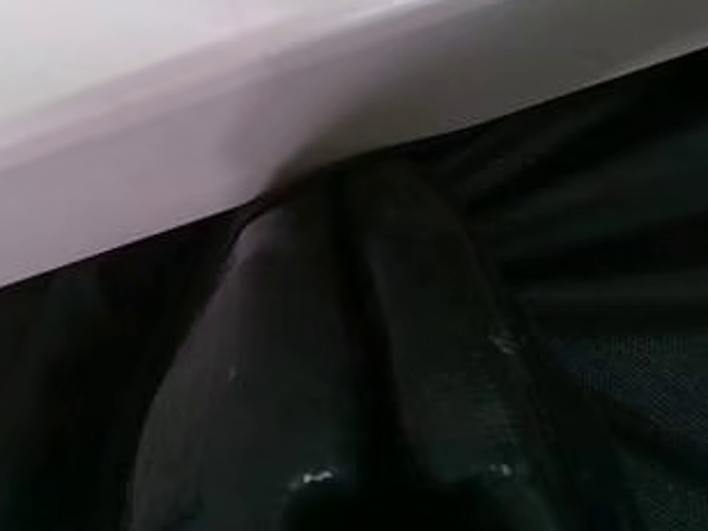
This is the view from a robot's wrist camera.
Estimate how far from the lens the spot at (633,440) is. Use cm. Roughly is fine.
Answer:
About 9 cm.
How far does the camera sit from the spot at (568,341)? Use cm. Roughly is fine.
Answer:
The spot at (568,341) sits about 9 cm away.
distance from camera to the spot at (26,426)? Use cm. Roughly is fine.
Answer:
Estimated at 8 cm.
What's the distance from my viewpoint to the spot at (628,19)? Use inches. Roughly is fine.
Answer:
About 3 in.
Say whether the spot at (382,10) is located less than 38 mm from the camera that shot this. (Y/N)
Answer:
N
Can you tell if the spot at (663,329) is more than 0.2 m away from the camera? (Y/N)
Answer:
N
